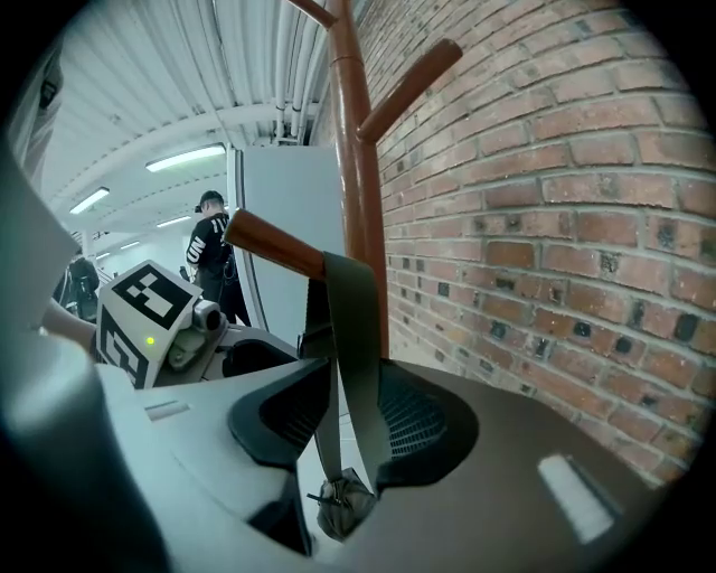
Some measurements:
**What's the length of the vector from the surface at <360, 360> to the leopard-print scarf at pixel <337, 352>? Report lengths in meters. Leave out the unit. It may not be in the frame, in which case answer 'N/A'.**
N/A

**What's the distance between the strap at pixel <352, 359> and the surface at <416, 191>? Report lengths in meters. Leave out the unit. It may not be in the frame, in which case answer 'N/A'.**
0.540

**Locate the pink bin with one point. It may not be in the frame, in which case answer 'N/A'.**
N/A

